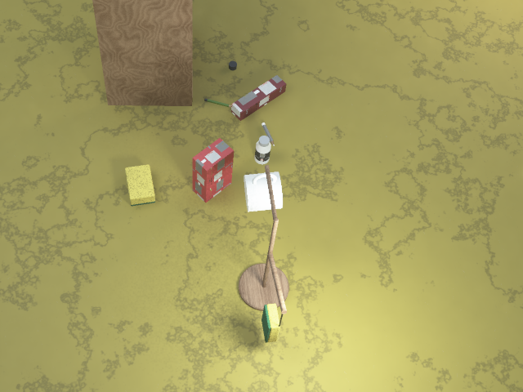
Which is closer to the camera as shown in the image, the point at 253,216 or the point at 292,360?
the point at 292,360

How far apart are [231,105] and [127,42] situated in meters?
0.382

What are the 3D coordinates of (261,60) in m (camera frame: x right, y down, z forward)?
(-0.001, -0.430, 2.503)

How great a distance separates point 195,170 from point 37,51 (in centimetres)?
72.0

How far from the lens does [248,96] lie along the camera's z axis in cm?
237.3

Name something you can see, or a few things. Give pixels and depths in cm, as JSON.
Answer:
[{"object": "box", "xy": [258, 98], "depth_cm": 237.2}, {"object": "mug", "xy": [261, 192], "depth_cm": 190.5}]

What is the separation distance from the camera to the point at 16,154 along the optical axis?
7.393 ft

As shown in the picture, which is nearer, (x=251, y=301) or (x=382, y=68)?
(x=251, y=301)

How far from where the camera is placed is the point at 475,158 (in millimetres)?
2368

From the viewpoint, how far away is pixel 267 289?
2080mm

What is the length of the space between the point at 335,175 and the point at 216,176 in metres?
0.367

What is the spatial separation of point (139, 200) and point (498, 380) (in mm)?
1056

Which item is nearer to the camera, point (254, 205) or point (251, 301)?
point (254, 205)

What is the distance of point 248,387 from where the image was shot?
6.415ft

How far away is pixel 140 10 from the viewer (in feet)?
6.676

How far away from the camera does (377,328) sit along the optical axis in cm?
206.1

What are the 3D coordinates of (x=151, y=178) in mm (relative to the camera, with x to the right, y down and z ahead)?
(-306, -49, 2202)

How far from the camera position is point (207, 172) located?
2084 millimetres
